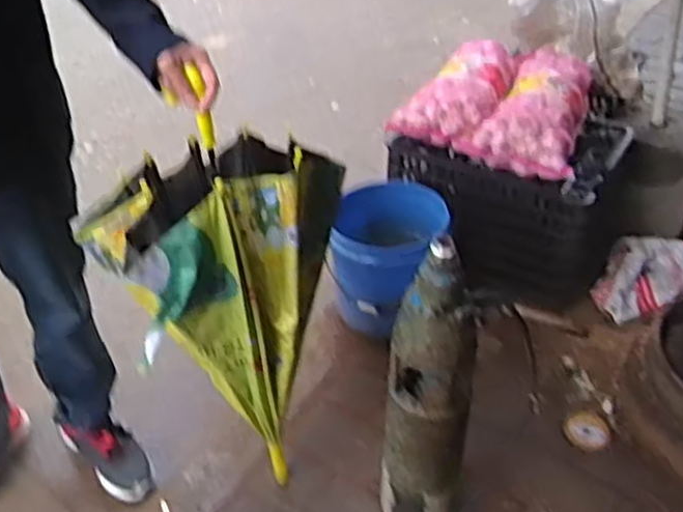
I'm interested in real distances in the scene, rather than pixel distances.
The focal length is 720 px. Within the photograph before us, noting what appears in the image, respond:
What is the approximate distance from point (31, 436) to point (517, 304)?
1.17 metres

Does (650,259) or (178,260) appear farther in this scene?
(650,259)

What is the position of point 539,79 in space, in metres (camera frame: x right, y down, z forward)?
(0.464, -0.415, 1.707)

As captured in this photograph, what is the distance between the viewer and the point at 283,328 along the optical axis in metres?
1.13

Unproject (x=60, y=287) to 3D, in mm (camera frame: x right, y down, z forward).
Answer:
(-478, 54, 1215)

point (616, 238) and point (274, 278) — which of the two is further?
point (616, 238)

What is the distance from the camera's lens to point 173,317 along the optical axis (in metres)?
1.03

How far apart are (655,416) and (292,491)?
70.9 cm

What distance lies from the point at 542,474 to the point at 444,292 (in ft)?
1.95

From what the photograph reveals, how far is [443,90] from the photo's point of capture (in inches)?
66.92

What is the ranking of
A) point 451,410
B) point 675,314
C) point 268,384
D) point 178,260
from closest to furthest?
point 178,260 → point 451,410 → point 268,384 → point 675,314

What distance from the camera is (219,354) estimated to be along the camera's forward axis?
1115 millimetres

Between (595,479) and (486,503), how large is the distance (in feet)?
0.72

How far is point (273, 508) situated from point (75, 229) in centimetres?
62.2

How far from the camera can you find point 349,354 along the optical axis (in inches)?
63.52

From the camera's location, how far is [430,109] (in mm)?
1670

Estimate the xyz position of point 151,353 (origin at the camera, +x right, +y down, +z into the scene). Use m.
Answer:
(-0.275, 0.142, 1.040)

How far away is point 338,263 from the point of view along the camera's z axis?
1.57 metres

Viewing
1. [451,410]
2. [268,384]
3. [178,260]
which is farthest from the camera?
[268,384]

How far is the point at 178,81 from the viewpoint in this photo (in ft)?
3.18

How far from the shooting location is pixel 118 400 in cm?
164.6

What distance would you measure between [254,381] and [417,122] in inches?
31.15

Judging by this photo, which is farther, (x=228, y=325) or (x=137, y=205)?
(x=228, y=325)
